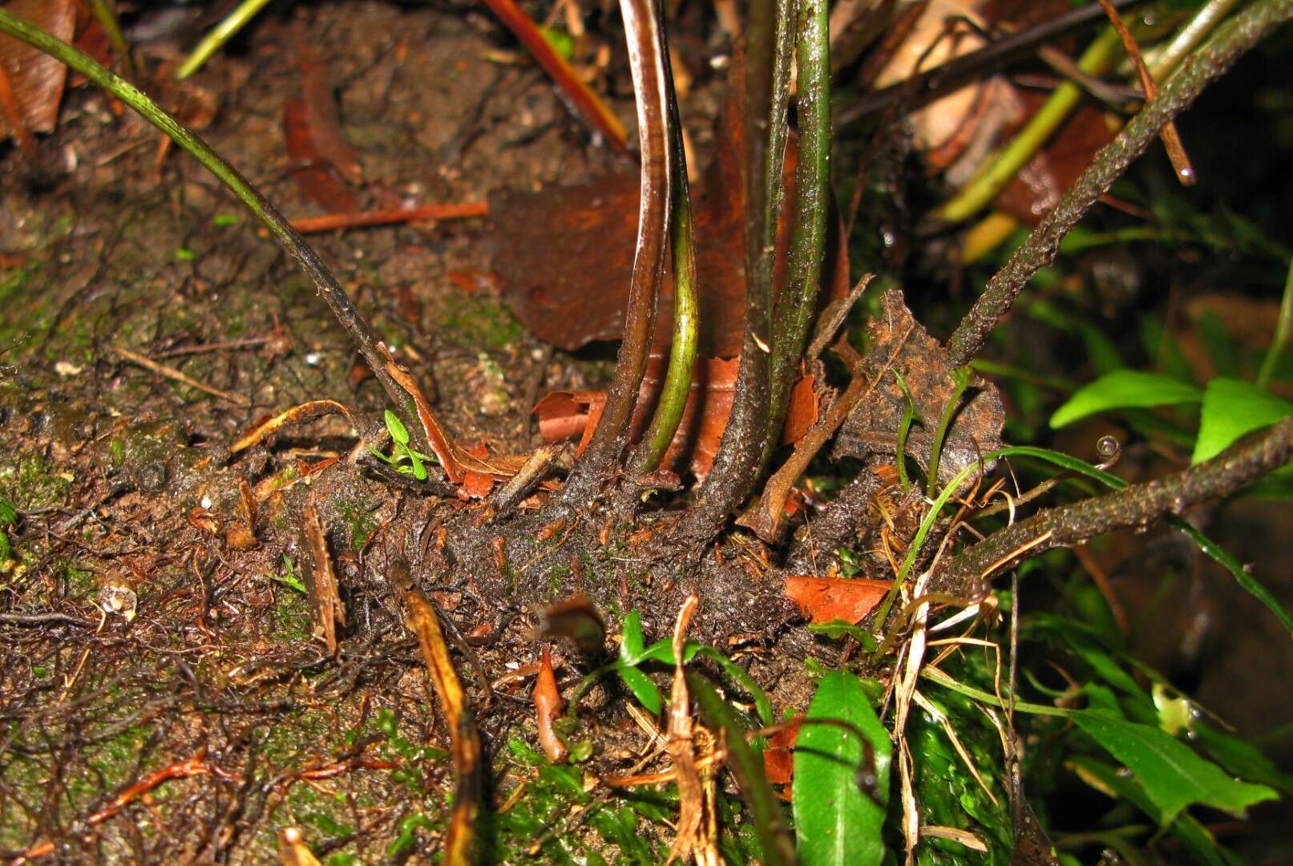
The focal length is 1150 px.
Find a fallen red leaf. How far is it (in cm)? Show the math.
Pixel: (548, 709)
Endpoints: (543, 648), (554, 762)
Apparent size = √((554 - 543)² + (762 - 648)²) = 115 px
Physical size ≈ 2.4 cm
Depth = focal length × physical size / apparent size = 1150 × 2.4 / 115 = 24.0 cm
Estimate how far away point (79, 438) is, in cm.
26.4
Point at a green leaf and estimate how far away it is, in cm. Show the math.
Pixel: (1169, 766)
Endpoints: (1073, 715), (1272, 798)
Apparent size = √((1272 - 1073)² + (798 - 715)²) = 216 px
Physical size ≈ 4.1 cm
Depth = focal length × physical size / apparent size = 1150 × 4.1 / 216 = 21.8 cm
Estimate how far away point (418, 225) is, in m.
0.330
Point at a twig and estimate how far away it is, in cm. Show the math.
Pixel: (390, 217)
Endpoints: (292, 225), (486, 207)
Apparent size = √((486 - 292)² + (225 - 207)²) = 195 px
Physical size ≈ 5.5 cm
Depth = focal length × physical size / apparent size = 1150 × 5.5 / 195 = 32.4 cm
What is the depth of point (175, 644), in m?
0.235
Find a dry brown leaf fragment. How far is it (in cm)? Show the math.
Pixel: (927, 398)
Endpoints: (868, 326), (987, 468)
Apparent size = √((987 - 868)² + (468 - 326)²) = 185 px
Physical size ≈ 4.1 cm
Depth = focal length × physical size / apparent size = 1150 × 4.1 / 185 = 25.5 cm
